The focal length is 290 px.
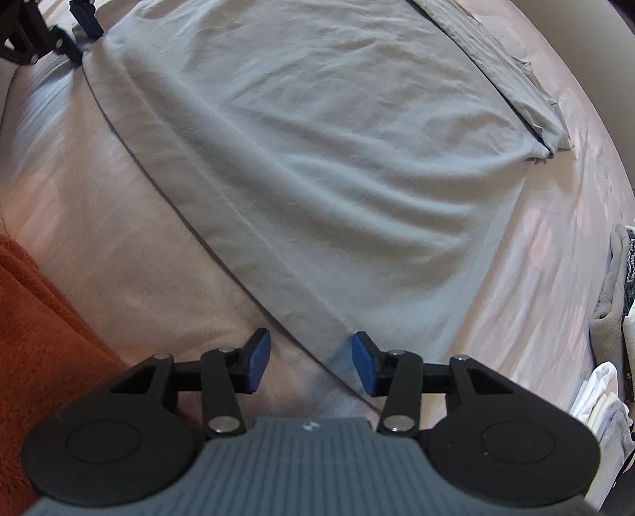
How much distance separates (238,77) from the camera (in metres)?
0.178

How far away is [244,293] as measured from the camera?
0.534 feet

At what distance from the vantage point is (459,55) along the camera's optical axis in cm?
26.9

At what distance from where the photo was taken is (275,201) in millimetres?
167

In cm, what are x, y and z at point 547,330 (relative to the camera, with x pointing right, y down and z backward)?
(24.5, 6.5, -23.4)

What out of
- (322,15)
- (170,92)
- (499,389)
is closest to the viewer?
(499,389)

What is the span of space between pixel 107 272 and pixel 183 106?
107 millimetres

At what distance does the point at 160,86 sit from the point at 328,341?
0.191 metres

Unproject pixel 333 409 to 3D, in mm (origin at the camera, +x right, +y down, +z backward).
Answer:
(13, 85, -164)

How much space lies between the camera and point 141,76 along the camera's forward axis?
0.473 feet

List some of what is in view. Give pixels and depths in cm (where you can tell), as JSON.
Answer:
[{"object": "orange blanket", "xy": [43, 318]}, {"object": "pale grey garment", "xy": [318, 166], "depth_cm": 18.3}, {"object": "light bedsheet", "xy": [130, 246], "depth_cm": 15.0}]

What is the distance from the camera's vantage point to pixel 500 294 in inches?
8.44

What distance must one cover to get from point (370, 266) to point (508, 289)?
0.140 meters

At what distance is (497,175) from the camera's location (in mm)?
241

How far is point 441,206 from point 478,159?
84 millimetres

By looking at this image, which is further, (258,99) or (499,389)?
(258,99)

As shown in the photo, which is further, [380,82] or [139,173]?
[380,82]

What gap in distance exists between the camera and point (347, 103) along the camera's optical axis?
0.199 m
